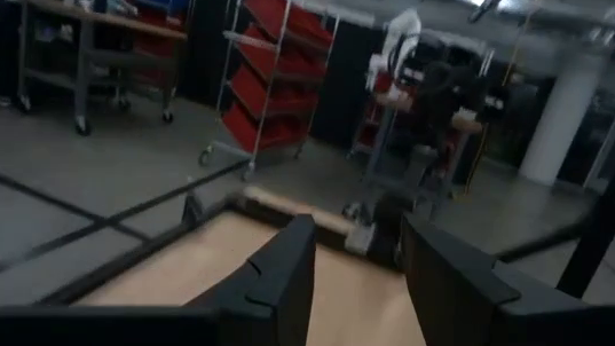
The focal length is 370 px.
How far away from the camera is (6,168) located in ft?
7.762

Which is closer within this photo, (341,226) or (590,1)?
(341,226)

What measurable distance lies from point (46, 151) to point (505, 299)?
3.298 meters

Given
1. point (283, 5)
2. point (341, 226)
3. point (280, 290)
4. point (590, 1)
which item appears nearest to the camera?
point (280, 290)

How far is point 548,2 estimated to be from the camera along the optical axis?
437.0cm

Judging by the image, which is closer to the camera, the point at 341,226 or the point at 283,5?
the point at 341,226

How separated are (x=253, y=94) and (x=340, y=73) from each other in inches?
64.94

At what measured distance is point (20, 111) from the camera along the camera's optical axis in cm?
340.2

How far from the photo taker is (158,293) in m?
0.559

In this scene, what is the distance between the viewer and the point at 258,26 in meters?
3.281

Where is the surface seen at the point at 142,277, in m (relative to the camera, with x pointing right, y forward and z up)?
(-0.252, 0.584, -0.161)

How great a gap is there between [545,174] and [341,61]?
314.9cm

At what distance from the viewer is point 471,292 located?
0.216 feet

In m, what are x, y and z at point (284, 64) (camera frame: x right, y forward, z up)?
(-0.206, 3.403, 0.993)

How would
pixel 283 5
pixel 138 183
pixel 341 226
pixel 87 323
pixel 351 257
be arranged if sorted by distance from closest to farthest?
pixel 87 323 → pixel 351 257 → pixel 341 226 → pixel 138 183 → pixel 283 5

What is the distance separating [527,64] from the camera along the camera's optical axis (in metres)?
4.612

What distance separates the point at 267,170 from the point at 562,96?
391.1 cm

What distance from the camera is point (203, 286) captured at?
59.7 centimetres

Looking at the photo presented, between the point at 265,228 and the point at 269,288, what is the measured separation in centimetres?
78.8

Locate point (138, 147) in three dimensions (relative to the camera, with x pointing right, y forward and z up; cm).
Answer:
(-148.3, 332.7, 22.7)

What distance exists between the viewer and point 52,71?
3360 millimetres

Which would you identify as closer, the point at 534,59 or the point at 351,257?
the point at 351,257

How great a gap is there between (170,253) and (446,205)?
2.938 meters
